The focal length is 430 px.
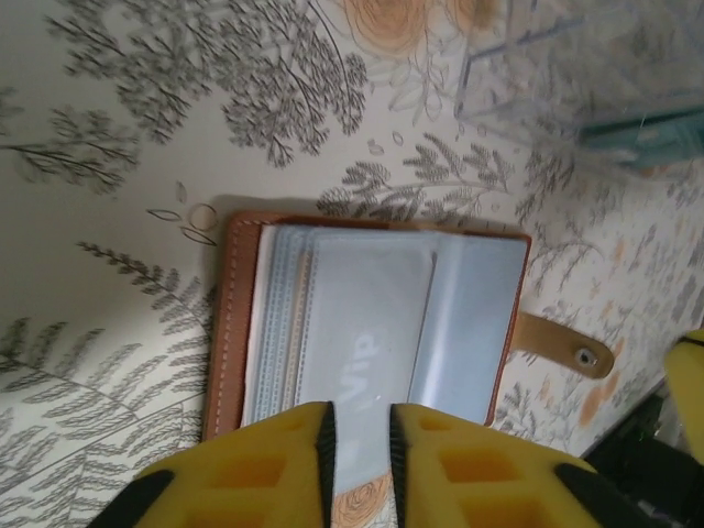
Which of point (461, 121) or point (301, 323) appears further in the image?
point (461, 121)

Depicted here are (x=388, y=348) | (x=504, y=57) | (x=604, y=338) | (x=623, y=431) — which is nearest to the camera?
(x=388, y=348)

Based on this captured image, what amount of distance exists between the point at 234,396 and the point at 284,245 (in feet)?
0.154

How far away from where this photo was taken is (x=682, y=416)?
0.525 feet

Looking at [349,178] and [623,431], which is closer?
[349,178]

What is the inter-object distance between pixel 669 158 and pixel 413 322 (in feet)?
0.681

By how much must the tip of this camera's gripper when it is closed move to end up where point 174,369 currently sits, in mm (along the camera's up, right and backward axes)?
(6, -51, -23)

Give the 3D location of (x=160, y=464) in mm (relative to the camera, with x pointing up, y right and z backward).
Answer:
(-31, -30, -65)

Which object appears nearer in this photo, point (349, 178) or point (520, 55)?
point (349, 178)

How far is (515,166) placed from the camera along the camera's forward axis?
197 mm

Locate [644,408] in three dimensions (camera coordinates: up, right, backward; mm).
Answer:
(-162, 324, -477)

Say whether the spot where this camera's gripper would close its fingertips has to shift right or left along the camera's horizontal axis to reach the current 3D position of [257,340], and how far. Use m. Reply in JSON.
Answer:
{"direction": "left", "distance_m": 0.030}

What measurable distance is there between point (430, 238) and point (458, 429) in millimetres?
87

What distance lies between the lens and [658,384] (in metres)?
0.502

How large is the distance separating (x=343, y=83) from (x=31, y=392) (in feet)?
0.373

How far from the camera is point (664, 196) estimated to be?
346mm

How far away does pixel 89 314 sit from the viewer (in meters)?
0.100

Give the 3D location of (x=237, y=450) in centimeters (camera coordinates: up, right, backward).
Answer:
(-3.1, -2.0, -7.0)

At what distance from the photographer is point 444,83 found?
15.5 cm

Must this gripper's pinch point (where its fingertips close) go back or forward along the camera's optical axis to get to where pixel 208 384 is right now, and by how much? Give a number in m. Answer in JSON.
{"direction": "forward", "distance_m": 0.030}

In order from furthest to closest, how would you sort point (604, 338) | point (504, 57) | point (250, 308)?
1. point (604, 338)
2. point (504, 57)
3. point (250, 308)

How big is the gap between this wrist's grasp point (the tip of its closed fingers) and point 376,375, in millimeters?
59

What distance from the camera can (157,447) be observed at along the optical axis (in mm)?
119

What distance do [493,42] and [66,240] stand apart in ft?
0.527

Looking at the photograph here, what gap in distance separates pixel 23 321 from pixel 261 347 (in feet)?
0.185

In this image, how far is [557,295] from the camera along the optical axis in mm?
261

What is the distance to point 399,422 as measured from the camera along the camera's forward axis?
0.078 m
